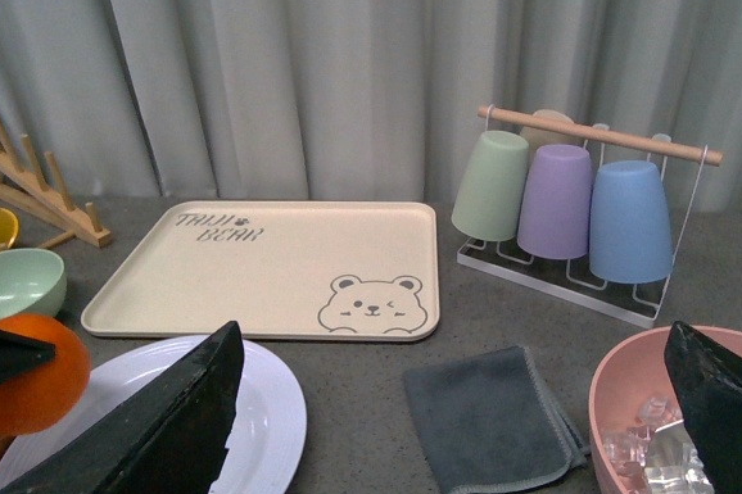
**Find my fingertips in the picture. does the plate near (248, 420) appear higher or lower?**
lower

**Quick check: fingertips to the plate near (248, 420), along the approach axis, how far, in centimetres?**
20.6 centimetres

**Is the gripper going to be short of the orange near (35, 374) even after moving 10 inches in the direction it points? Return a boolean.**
false

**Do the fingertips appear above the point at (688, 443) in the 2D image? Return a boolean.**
true

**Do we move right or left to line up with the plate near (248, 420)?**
left

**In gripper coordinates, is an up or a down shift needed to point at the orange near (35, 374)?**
down

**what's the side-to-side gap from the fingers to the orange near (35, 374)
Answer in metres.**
0.243 metres left

